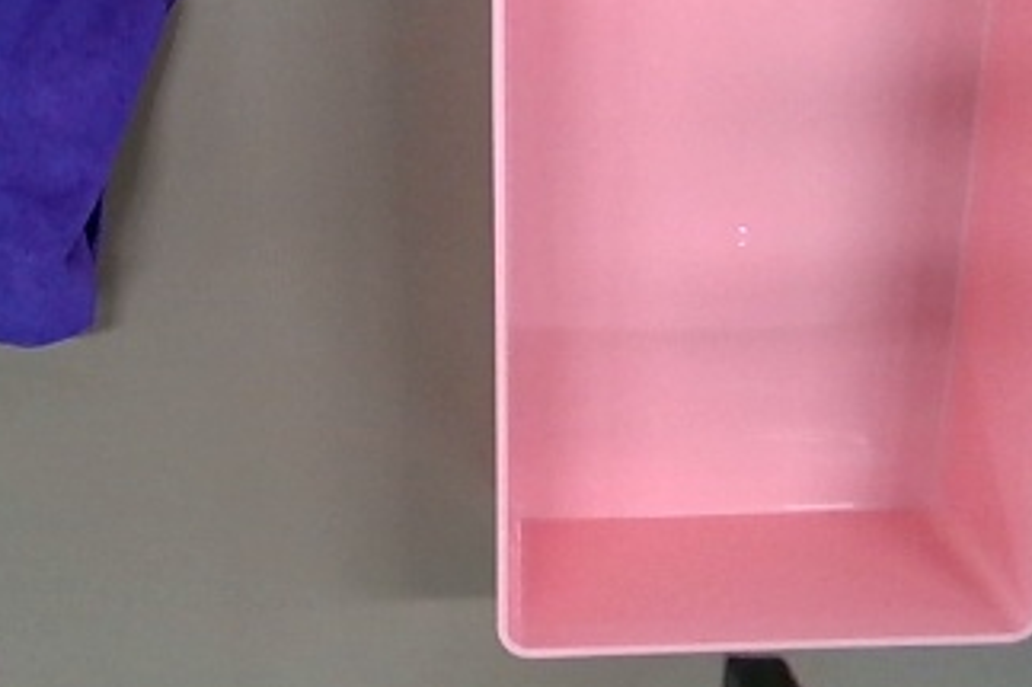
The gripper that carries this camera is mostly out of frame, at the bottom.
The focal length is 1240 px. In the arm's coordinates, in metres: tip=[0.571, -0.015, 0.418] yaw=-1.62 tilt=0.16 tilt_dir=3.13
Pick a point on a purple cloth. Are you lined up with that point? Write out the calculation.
Purple cloth: at (36, 1)
Going straight down, the gripper lands at: (412, 113)
Gap right in the image ≈ -0.161 m
Gap up in the image ≈ 0.055 m
Image right, in the arm's axes = (cos(yaw), sin(yaw)) = (cos(-1.62), sin(-1.62)) = (-0.049, -0.999)
Image up, in the arm's axes = (-sin(yaw), cos(yaw)) = (0.999, -0.049)
Move = gap right * image right + gap up * image up = -0.161 * (-0.049, -0.999) + 0.055 * (0.999, -0.049) = (0.063, 0.158) m
Goal = tip + move = (0.571, -0.015) + (0.063, 0.158) = (0.634, 0.143) m
Length of the move = sqrt(0.063^2 + 0.158^2) = 0.170 m
Lined up (within 0.02 m)? 0.170 >= 0.02, so no
